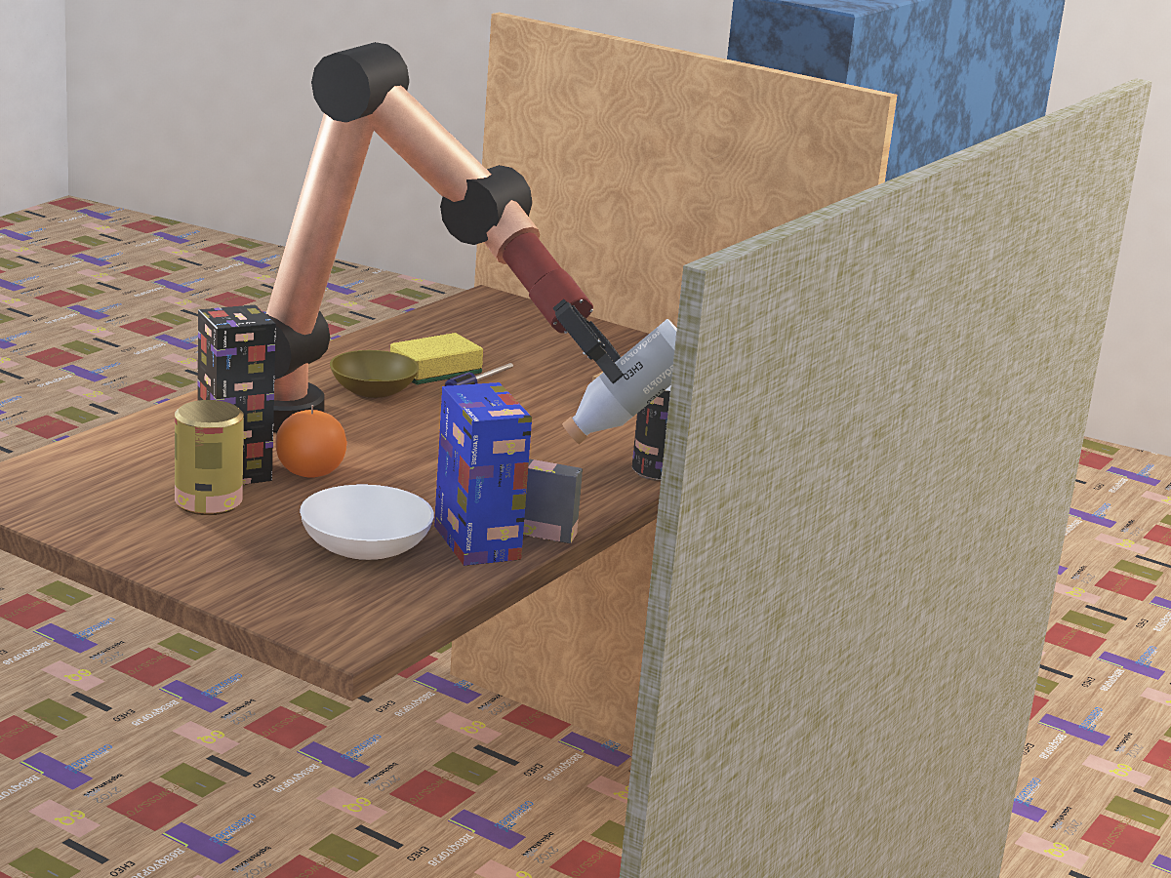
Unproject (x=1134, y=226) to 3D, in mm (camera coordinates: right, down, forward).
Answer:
(1192, -461, 4293)

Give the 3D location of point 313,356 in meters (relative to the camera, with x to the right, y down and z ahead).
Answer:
(-0.330, -0.100, 2.404)

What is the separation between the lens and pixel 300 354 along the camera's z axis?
93.26 inches

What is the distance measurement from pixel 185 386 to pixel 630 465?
7.054 ft

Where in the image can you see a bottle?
(629,388)

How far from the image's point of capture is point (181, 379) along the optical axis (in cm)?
436.0

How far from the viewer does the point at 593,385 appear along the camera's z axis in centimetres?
219.4

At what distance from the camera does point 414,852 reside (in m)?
2.781

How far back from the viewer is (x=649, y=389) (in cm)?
218.2

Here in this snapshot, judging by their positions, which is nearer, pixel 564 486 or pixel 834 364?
pixel 834 364

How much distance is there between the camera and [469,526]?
2.088m

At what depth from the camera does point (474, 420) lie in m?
2.042

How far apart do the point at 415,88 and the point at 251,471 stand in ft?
9.462

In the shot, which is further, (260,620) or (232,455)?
(232,455)

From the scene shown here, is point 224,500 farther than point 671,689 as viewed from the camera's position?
Yes

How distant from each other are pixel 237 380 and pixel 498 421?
333 mm

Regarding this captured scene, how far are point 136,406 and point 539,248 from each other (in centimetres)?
213.3

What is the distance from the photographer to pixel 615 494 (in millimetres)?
2310
